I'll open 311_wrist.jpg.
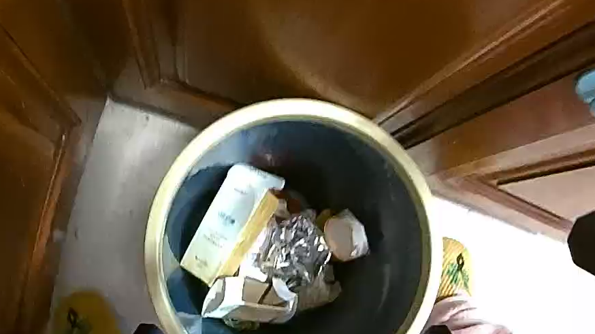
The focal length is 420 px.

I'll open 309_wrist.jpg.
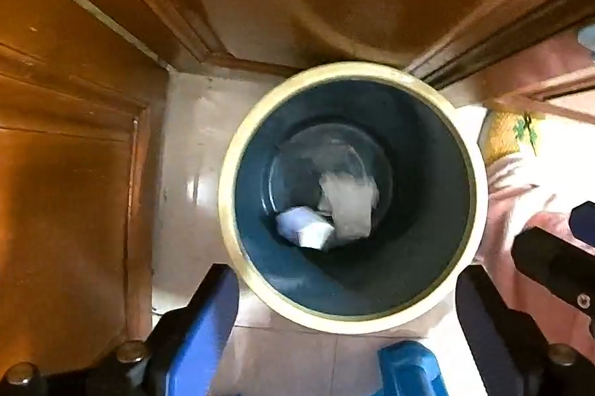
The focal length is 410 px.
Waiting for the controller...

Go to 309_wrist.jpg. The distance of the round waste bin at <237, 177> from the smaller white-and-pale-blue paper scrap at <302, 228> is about 7.1 inches.
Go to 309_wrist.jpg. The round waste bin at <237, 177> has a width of 9.3 inches.
